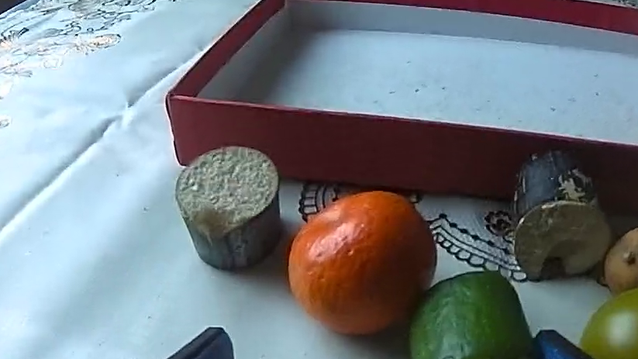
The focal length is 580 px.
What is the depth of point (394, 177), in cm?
22.6
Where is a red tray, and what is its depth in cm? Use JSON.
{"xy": [370, 84], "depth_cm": 30.6}
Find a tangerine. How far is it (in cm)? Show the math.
Position in the image: (362, 260)
Edges: (304, 309), (423, 219)
Size in pixels = √((423 − 304)² + (309 − 219)²) = 149 px
True size ≈ 4.3 cm
Distance from the camera = focal length × true size / size in pixels = 580 × 4.3 / 149 = 16.7 cm
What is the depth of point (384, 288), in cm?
15.6
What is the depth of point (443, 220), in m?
0.220
